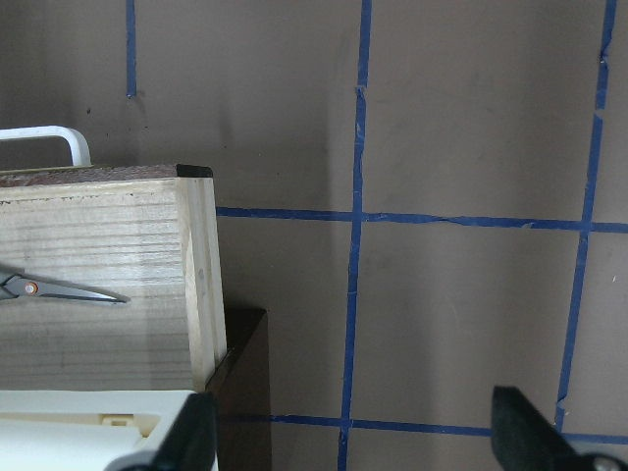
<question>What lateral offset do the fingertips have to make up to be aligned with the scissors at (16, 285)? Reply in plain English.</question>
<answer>Around 27.3 centimetres left.</answer>
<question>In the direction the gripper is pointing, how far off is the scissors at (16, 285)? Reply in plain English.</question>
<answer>23.3 centimetres in the pointing direction.</answer>
